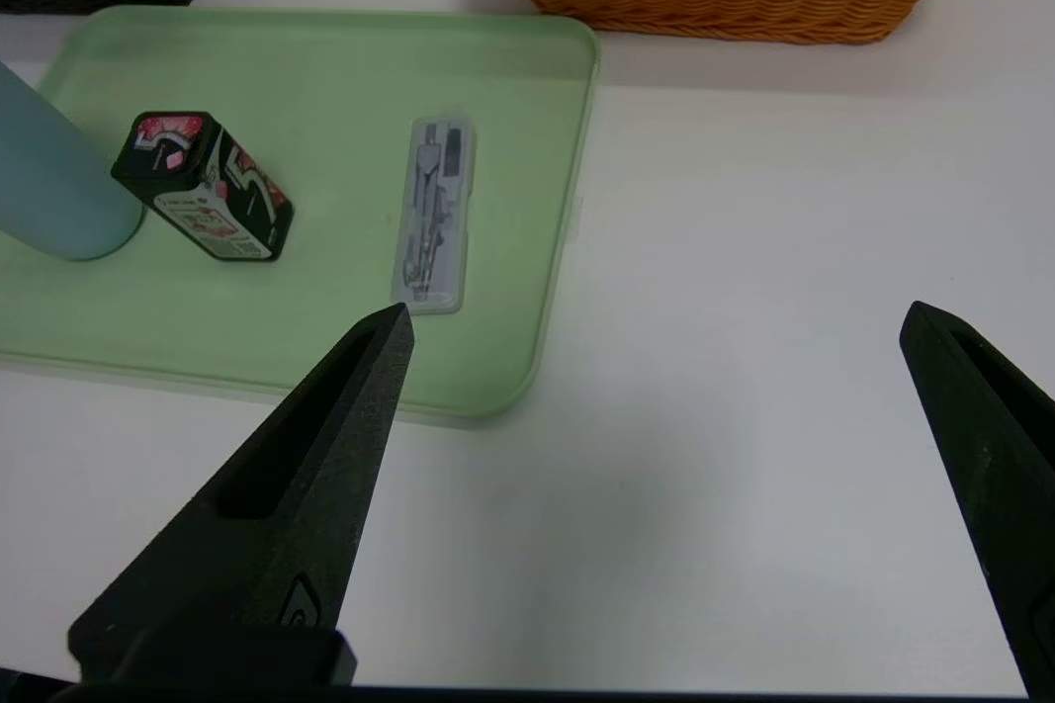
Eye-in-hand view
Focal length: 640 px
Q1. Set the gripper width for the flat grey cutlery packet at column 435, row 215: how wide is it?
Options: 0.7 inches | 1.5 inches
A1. 1.5 inches

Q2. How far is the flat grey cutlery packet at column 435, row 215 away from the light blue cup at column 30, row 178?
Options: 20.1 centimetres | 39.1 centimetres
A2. 20.1 centimetres

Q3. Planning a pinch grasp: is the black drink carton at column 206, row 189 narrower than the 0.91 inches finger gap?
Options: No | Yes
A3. No

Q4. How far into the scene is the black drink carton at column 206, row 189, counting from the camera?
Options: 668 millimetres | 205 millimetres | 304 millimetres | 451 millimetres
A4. 304 millimetres

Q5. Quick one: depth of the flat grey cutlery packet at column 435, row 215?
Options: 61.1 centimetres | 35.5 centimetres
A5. 35.5 centimetres

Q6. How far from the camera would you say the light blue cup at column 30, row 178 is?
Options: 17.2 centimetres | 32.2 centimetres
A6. 32.2 centimetres

